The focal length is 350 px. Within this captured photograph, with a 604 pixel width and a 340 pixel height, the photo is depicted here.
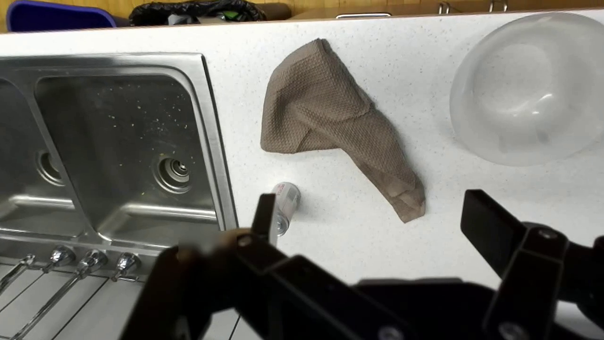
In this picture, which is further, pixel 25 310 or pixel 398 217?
pixel 25 310

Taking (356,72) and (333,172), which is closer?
(356,72)

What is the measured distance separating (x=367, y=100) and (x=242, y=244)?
0.480 metres

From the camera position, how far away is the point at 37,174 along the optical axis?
39.83 inches

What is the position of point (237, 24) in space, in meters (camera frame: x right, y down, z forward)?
(-0.108, -0.237, 0.561)

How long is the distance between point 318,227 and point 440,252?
0.246 meters

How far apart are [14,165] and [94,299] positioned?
48.7 cm

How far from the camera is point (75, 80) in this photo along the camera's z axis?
2.527ft

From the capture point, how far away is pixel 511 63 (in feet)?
1.639

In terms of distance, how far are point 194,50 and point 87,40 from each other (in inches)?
8.31

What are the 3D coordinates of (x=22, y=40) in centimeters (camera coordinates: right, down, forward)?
(-54.0, -24.9, 66.5)

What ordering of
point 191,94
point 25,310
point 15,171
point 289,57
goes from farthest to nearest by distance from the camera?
point 15,171, point 25,310, point 191,94, point 289,57

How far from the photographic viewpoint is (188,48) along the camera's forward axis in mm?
599

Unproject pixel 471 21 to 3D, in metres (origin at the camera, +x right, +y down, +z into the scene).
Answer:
(0.235, -0.209, 0.487)

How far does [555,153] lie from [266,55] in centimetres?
46.7

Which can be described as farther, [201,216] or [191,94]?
[201,216]

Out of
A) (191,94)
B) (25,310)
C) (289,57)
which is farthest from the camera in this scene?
(25,310)

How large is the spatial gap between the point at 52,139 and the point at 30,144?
258 millimetres

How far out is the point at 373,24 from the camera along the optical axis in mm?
515

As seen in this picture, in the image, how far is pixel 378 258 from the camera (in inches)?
28.60

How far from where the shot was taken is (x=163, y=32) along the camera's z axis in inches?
23.42

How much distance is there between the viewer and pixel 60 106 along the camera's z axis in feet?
2.568

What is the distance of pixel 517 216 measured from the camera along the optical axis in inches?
24.08
